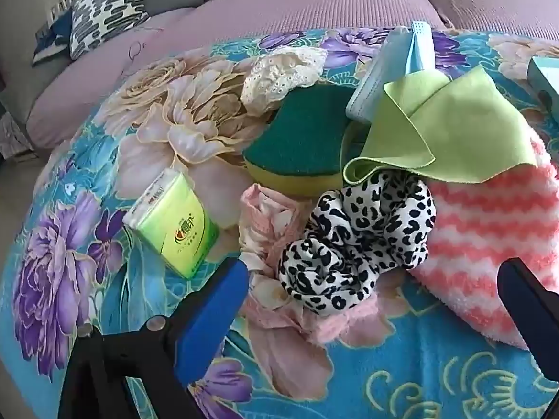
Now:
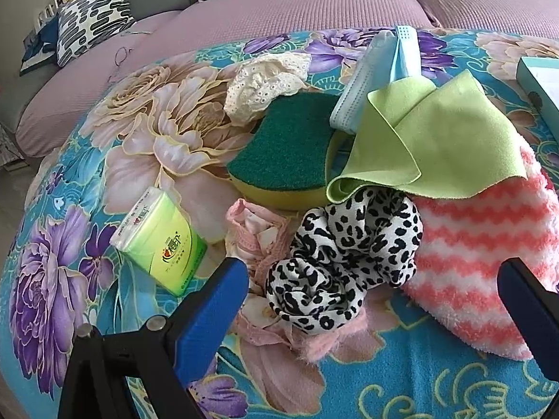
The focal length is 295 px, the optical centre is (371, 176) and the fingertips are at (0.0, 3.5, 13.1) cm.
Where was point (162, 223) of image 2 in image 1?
[176, 204]
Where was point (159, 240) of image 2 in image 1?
[172, 221]
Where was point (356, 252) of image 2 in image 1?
[370, 234]
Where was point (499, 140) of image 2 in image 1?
[510, 130]
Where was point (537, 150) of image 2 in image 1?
[547, 146]
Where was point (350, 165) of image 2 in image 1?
[365, 152]
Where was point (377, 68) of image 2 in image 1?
[393, 61]
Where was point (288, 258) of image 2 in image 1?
[302, 238]
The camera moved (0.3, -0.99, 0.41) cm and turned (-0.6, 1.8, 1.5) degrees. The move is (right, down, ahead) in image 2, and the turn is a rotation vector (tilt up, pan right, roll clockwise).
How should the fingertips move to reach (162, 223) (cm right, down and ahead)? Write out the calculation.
Same point in image 1: (176, 204)
Lens distortion: too large to triangulate
Estimated depth ≈ 14.1 cm
Right of the camera ≈ -12.4 cm
Down from the camera ≈ 2.8 cm
Offset = (right, down, depth) - fingertips = (-12.4, 2.8, 14.1) - (0.0, 3.5, 13.1) = (-12.4, -0.7, 1.0) cm
Would closing now pinch that exact spot? no
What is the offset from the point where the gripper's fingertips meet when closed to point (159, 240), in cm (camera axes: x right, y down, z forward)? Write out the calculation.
Same point in image 1: (172, 221)
Lens distortion: too large to triangulate
Estimated depth ≈ 13.9 cm
Right of the camera ≈ -12.6 cm
Down from the camera ≈ 3.8 cm
Offset = (right, down, depth) - fingertips = (-12.6, 3.8, 13.9) - (0.0, 3.5, 13.1) = (-12.6, 0.3, 0.8) cm
Would closing now pinch that exact spot? no
